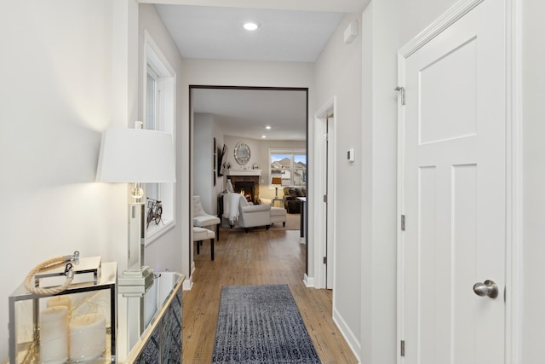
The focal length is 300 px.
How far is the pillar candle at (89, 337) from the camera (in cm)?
94.9
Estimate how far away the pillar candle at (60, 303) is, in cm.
97.0
